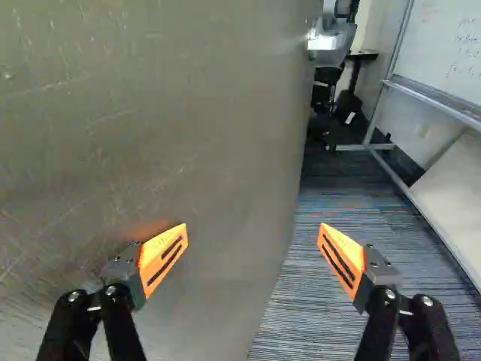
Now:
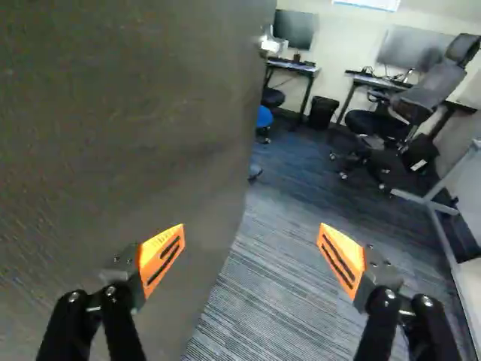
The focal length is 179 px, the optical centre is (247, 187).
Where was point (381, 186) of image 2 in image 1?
[327, 148]
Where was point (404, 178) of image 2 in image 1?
[342, 133]
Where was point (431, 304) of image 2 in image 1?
on the gripper
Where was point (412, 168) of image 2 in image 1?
[346, 122]
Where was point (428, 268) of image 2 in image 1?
[388, 200]
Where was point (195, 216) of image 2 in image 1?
hidden
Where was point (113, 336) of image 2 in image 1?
on the gripper
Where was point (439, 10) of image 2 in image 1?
out of view
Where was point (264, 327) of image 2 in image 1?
[275, 320]
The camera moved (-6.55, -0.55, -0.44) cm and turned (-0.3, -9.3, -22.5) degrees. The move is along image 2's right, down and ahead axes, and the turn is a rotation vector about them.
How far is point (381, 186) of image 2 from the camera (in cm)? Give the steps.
Same point in image 1: (327, 148)
Lens distortion: small
With the camera's turn undone = (327, 148) rotated by (0.3, 9.3, 22.5) degrees = (375, 186)
Parallax in x = 375 − 381 = -6 px, too small to triangulate
Depth ≈ 172.7 cm
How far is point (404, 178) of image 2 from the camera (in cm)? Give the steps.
Same point in image 1: (342, 133)
Lens distortion: small
With the camera's turn undone = (342, 133) rotated by (0.3, 9.3, 22.5) degrees = (399, 177)
Parallax in x = 399 − 404 = -5 px, too small to triangulate
Depth ≈ 195.2 cm
